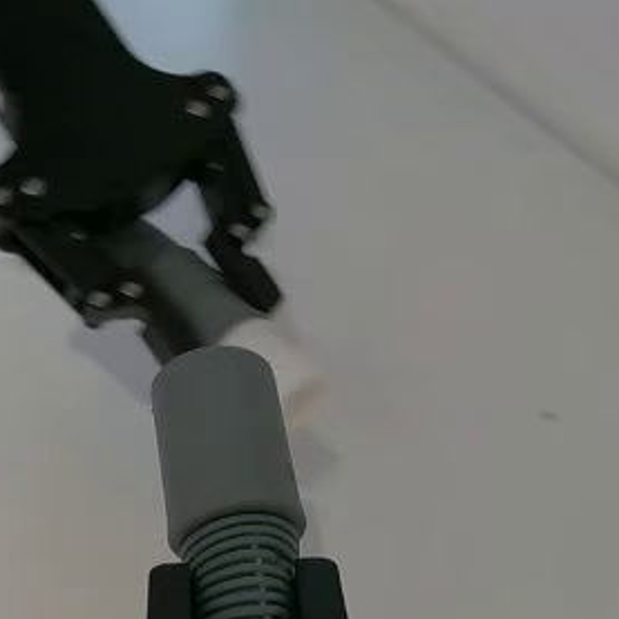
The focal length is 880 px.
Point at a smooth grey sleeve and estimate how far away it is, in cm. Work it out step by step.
Pixel: (222, 443)
Edge pixels: (160, 454), (284, 435)
Size in the image = sqrt((284 - 160)^2 + (454 - 435)^2) = 125 px
Physical size ≈ 2.5 cm
Depth = focal length * physical size / size in the image = 880 * 2.5 / 125 = 17.6 cm
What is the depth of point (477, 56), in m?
0.605
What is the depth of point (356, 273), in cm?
41.8
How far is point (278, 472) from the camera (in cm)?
17.2
